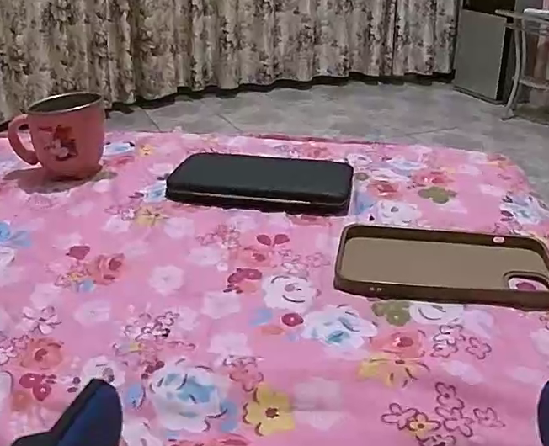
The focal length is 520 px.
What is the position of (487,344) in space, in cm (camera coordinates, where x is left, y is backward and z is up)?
(-11.5, -26.0, -6.6)

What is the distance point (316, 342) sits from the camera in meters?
0.272

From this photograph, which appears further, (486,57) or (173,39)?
(486,57)

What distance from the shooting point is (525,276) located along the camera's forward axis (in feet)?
1.052

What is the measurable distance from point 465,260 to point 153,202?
0.250 metres

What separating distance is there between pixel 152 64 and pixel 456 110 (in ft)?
4.936

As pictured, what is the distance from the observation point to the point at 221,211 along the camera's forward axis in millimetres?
410

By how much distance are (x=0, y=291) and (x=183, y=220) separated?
0.150 m

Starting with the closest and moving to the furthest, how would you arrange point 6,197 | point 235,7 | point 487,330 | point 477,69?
point 487,330, point 6,197, point 235,7, point 477,69

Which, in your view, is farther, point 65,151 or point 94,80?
point 94,80

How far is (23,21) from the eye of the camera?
202.9cm

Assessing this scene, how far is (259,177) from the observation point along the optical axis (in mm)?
434

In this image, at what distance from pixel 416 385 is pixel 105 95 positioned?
2.357m

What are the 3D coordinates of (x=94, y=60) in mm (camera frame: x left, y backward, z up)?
(850, -2246, 754)

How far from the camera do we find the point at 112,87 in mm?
2335

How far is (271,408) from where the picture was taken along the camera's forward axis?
0.224m

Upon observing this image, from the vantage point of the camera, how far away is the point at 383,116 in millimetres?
2321
